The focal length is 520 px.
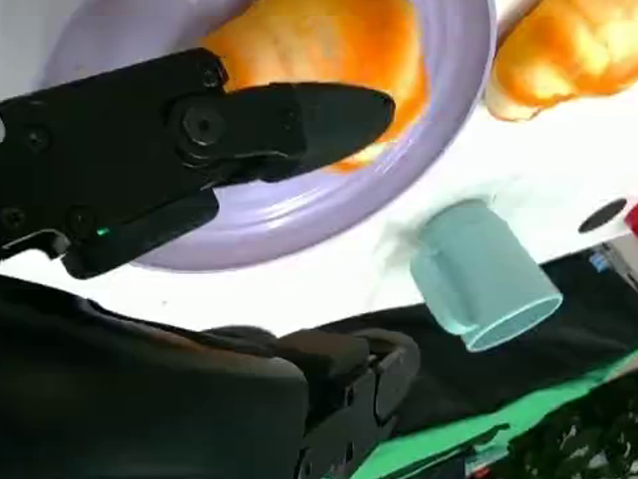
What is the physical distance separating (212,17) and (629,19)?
0.18m

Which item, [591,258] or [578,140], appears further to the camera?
[591,258]

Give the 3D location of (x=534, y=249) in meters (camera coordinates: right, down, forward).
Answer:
(0.237, 0.011, 0.565)

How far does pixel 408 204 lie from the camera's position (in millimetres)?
369

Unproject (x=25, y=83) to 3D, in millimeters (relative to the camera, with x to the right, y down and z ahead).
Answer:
(-104, -55, 183)

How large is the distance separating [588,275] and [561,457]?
3.36m

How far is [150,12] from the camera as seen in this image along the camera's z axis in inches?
7.02

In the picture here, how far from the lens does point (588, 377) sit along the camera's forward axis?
882 mm

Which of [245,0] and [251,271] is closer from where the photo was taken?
[245,0]

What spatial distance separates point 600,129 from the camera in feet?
1.30

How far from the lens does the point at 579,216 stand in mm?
537

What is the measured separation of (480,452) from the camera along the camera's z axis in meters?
1.27

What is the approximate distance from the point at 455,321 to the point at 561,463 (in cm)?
402.0

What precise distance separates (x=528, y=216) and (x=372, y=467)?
0.53m

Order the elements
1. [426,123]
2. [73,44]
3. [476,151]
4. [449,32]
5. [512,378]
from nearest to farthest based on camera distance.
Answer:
1. [73,44]
2. [449,32]
3. [426,123]
4. [476,151]
5. [512,378]

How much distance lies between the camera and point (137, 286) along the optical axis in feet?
1.04

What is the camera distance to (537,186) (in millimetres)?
434

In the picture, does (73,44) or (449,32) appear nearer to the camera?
(73,44)

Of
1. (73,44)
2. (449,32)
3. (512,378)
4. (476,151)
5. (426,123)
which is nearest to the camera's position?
(73,44)

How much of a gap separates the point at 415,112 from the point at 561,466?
4.22 metres

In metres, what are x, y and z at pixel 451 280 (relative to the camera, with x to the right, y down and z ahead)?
(0.096, 0.030, 0.371)

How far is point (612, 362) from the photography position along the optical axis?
2.929 feet

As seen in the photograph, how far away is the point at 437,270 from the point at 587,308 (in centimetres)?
67.6
